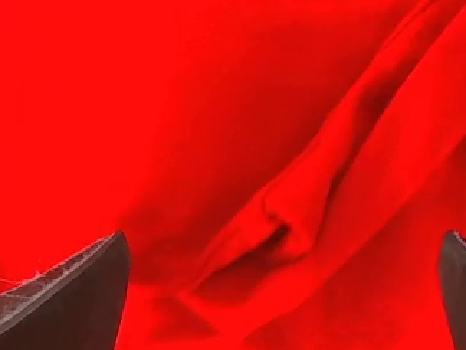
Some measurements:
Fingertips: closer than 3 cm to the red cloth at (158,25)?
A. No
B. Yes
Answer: A
